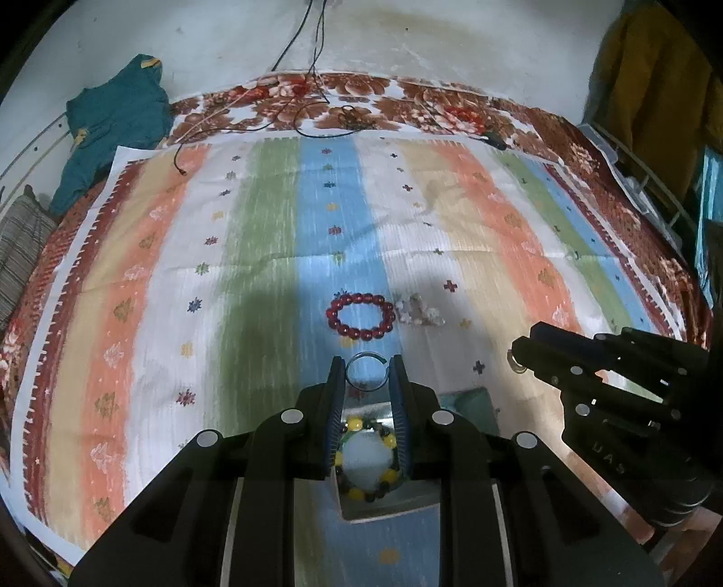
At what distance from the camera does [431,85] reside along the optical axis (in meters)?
0.743

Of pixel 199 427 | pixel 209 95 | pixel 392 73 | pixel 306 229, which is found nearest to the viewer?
pixel 199 427

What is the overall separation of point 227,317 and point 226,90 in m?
0.838

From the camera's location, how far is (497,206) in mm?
489

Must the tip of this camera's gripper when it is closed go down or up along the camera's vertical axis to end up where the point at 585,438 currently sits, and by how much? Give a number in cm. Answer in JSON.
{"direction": "down", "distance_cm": 1.7}

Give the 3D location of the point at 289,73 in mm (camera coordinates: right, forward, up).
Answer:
(-255, 673, 748)

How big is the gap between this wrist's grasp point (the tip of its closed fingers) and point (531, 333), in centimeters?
10.9

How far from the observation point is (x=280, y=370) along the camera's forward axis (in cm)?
27.6

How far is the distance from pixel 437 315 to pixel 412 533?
250 mm

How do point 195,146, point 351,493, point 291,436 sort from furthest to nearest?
point 195,146 → point 351,493 → point 291,436

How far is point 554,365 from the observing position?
120 millimetres

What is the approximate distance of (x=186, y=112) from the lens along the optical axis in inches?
23.03

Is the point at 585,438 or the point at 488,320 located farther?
the point at 488,320

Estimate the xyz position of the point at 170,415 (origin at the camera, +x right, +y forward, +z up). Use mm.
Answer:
(-211, 224, -127)

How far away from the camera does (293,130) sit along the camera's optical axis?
1.912ft

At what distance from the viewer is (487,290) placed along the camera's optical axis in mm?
366

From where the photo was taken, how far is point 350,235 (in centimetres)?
39.6

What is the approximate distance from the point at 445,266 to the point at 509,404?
205 millimetres

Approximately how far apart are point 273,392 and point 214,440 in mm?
213

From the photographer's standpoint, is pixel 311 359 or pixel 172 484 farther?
pixel 311 359

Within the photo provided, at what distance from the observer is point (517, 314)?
34.9 cm

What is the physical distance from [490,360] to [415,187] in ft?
1.112

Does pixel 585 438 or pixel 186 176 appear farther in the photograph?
pixel 186 176

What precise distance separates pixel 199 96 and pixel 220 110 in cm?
16.5

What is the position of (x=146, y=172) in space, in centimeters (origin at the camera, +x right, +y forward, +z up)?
(-52.3, 45.5, 30.0)

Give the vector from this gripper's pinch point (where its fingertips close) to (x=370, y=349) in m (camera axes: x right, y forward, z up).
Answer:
(0.005, 0.174, -0.023)

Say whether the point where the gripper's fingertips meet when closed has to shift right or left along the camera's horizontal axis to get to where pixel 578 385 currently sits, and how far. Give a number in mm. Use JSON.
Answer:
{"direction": "right", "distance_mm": 99}
